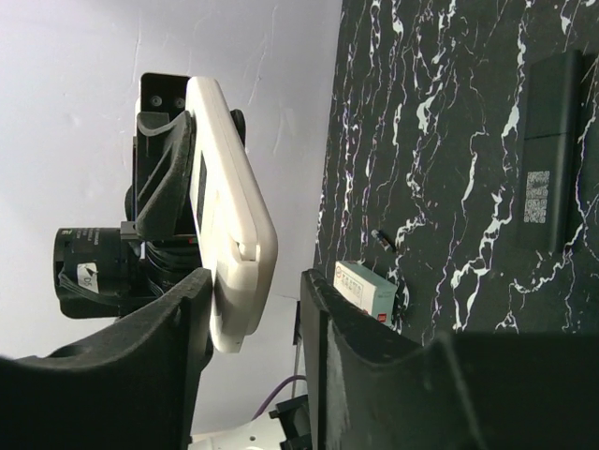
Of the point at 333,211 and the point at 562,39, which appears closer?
the point at 562,39

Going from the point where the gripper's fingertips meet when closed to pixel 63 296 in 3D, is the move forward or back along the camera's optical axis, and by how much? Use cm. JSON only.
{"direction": "forward", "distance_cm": 13.9}

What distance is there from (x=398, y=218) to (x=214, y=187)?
1.350ft

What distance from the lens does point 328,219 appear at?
718 mm

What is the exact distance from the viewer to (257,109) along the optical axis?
2.268ft

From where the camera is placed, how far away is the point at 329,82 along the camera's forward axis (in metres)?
0.724

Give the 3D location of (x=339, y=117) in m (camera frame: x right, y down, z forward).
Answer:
(0.065, -0.179, 0.686)

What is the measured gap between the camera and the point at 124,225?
239 millimetres

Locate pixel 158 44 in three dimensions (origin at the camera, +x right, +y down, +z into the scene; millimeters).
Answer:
(-217, -278, 613)

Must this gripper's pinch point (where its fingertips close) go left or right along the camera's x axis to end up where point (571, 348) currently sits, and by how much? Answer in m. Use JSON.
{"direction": "right", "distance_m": 0.040}

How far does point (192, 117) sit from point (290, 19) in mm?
566

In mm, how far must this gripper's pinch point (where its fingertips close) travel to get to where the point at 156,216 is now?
94

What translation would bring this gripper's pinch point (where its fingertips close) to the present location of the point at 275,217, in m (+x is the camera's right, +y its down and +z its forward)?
(-0.028, -0.032, 0.602)

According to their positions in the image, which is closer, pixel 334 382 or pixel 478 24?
pixel 334 382

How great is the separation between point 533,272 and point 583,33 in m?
0.188

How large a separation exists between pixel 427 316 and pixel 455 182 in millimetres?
154

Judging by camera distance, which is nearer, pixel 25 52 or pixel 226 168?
pixel 226 168

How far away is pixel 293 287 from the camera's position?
0.798m

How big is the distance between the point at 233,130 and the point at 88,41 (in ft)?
1.798

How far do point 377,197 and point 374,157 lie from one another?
5.8 cm

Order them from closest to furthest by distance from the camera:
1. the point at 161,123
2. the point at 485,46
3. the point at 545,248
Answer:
the point at 161,123, the point at 545,248, the point at 485,46

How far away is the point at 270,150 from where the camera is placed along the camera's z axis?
2.347ft

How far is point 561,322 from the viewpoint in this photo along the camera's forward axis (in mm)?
328

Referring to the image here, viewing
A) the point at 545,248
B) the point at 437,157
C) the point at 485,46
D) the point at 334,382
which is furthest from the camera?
the point at 437,157

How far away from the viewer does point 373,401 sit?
51 millimetres

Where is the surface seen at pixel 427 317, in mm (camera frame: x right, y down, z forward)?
(145, 106, 472)

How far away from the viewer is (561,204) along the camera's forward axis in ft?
1.045
